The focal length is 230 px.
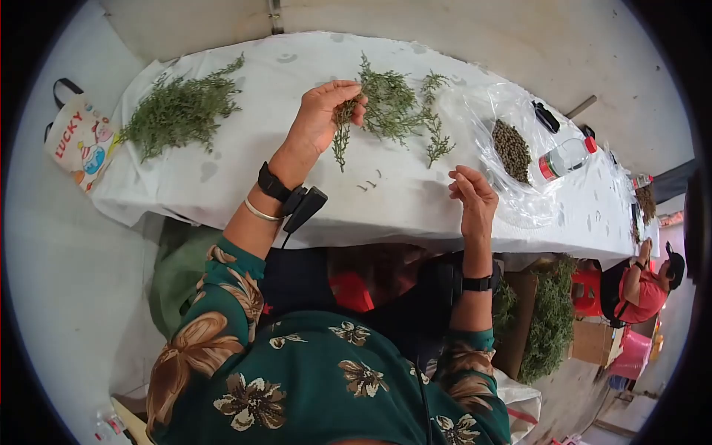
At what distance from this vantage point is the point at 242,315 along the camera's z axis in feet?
0.81

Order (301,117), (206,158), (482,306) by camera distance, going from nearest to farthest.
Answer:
(301,117)
(482,306)
(206,158)

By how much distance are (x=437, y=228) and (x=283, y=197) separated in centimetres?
27.8

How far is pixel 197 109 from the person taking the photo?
13.83 inches

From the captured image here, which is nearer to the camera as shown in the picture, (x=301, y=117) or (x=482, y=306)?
(x=301, y=117)

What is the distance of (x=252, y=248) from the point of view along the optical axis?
302mm

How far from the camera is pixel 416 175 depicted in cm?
41.1

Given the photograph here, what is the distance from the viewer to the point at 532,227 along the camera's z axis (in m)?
0.41

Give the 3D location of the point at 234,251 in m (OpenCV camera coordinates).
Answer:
(-0.173, 0.034, 0.295)

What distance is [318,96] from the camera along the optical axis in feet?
0.84

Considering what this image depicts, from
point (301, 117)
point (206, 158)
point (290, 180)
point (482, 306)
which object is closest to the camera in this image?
point (301, 117)

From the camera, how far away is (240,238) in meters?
0.29

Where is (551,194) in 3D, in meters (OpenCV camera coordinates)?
(0.490, -0.082, 0.402)

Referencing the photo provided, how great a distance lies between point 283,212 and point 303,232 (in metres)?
0.20

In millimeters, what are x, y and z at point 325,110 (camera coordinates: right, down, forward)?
(-36, -145, 253)

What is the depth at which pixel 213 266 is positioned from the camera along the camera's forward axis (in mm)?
269

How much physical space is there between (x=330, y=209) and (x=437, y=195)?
20.4 centimetres

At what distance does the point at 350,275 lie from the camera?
91.9 centimetres

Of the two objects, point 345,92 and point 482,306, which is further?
point 482,306

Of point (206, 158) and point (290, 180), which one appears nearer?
point (290, 180)

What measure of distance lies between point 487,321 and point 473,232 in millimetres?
168

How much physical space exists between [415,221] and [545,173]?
33.9 centimetres

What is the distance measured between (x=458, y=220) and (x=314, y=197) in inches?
11.02
